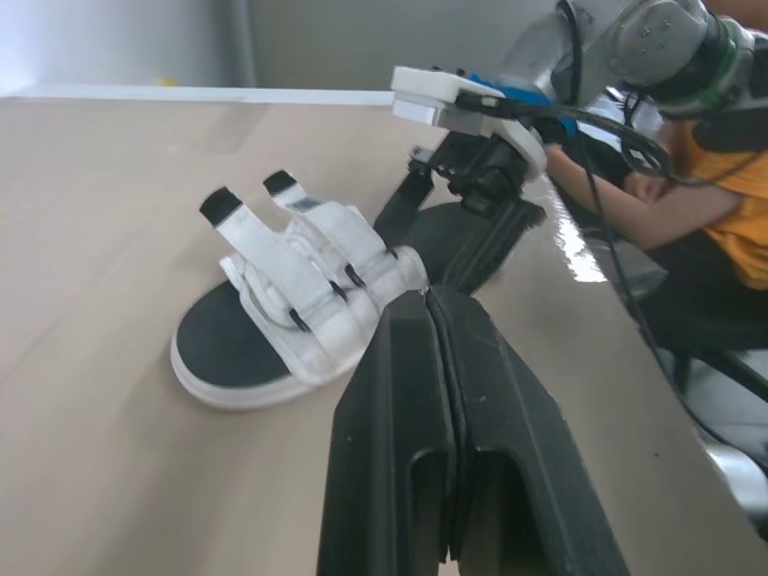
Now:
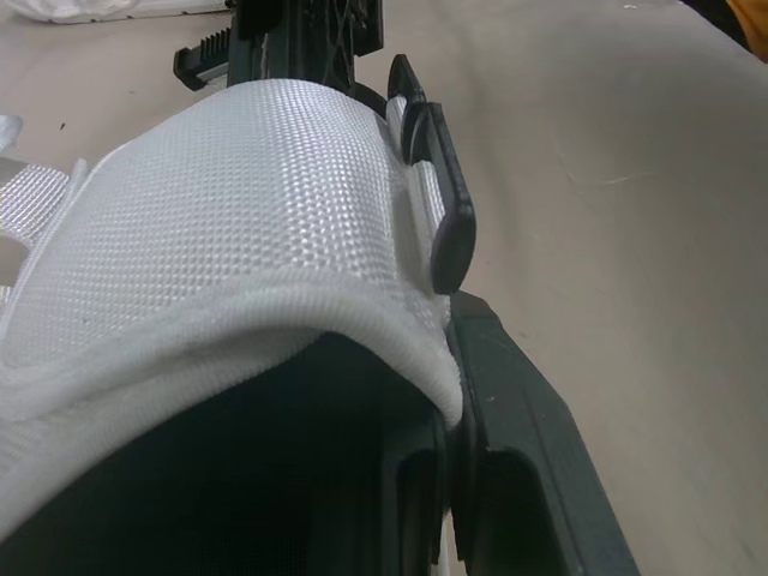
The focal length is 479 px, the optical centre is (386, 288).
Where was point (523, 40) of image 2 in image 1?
[532, 290]
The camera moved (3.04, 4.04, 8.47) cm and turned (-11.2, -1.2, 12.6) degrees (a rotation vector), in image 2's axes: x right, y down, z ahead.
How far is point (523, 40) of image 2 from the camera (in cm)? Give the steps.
In image 1: (532, 290)
Lens distortion: small
Corrected for the turn = (532, 290) rotated by (11.2, 1.2, -12.6) degrees = (533, 161)
Disparity in y = 161 - 40 = 121 px
Pixels from centre = 161 - 288 = -127 px
Depth = (focal length × move down - pixels from centre × move ahead) / disparity = (479 × 4.04 - (-127) × 8.47) / 121 = (1935.16 - (-1075.69)) / 121 = 3010.85 / 121 = 24.9 cm
